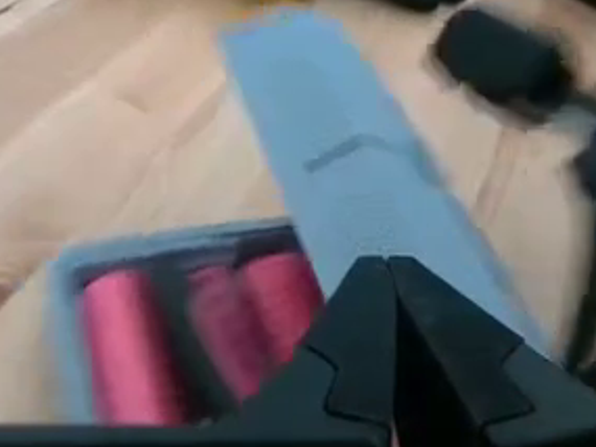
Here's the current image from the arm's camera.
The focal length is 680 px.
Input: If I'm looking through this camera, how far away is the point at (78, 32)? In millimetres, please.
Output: 311
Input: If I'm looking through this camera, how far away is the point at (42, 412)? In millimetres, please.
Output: 206
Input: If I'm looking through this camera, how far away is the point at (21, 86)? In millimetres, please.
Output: 280
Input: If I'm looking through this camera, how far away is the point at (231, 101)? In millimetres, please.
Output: 311
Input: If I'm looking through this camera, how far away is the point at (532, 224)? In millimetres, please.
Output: 320
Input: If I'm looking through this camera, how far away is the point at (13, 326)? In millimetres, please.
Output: 219
